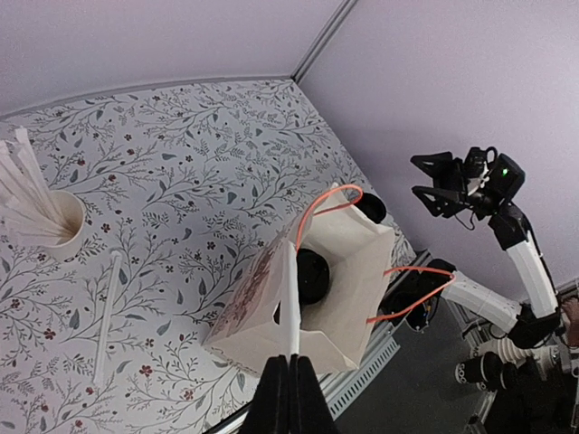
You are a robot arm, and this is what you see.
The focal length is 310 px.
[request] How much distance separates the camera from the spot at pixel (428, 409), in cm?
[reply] 60.3
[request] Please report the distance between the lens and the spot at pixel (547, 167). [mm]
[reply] 568
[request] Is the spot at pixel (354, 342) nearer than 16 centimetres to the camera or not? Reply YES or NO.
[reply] NO
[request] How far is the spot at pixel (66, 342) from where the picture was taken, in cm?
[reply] 35.7
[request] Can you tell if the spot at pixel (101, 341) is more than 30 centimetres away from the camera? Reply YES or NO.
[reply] YES
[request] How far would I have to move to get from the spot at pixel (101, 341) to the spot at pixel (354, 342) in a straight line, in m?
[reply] 0.369
